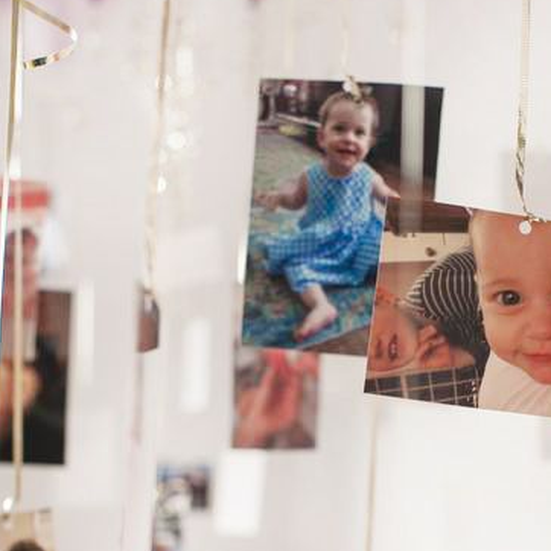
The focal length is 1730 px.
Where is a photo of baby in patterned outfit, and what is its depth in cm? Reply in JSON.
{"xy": [324, 207], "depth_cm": 100.6}
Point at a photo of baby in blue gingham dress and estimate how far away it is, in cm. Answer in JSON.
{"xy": [331, 210], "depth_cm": 100.5}
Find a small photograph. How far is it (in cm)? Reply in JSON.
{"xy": [518, 318], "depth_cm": 93.8}
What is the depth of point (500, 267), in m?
0.934
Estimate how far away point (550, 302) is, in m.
0.940
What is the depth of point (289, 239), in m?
1.006
